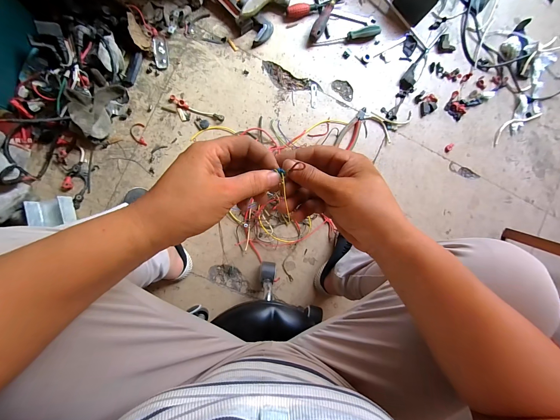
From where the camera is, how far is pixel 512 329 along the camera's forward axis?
201 mm

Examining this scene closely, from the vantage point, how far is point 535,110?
0.76 meters

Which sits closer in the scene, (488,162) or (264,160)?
(264,160)

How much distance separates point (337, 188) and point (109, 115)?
0.65 meters

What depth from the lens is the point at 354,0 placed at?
701 millimetres

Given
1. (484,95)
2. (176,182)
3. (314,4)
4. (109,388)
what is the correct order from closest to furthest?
(176,182) < (109,388) < (314,4) < (484,95)

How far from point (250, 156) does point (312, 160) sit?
0.201 ft

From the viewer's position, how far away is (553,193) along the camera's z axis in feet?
2.56

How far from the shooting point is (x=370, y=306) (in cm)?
36.7

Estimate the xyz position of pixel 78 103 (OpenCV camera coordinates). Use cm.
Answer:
(-45.7, -24.2, 55.9)

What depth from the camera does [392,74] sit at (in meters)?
0.72

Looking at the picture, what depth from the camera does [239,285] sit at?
26.38 inches

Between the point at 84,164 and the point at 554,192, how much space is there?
1364mm

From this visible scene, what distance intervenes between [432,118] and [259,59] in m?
0.53

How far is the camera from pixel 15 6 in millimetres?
499

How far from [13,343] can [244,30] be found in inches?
29.48

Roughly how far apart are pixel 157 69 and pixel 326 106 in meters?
0.45

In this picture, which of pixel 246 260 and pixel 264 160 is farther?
pixel 246 260

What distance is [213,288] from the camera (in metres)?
0.66

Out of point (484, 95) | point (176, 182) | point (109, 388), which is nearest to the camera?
point (176, 182)

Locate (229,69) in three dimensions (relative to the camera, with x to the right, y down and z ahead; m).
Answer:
(-0.134, -0.376, 0.661)

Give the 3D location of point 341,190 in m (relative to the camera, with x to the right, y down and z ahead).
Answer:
(0.052, -0.016, 0.212)

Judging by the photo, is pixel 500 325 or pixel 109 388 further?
pixel 109 388
